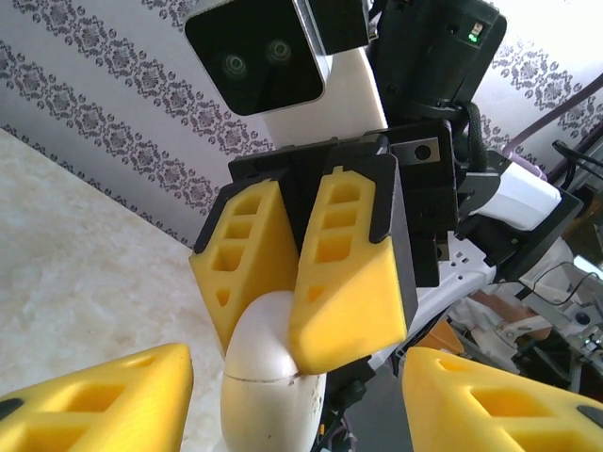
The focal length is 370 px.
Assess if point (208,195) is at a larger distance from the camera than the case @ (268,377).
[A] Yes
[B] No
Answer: A
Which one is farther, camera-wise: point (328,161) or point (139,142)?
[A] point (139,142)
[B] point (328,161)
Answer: A
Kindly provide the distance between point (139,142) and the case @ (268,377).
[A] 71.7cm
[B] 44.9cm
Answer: A
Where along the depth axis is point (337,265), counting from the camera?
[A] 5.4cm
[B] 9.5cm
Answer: B
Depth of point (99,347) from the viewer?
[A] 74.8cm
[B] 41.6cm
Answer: B
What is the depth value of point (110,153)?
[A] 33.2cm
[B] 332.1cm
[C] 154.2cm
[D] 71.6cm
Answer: D
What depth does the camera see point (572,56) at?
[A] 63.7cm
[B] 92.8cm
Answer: A
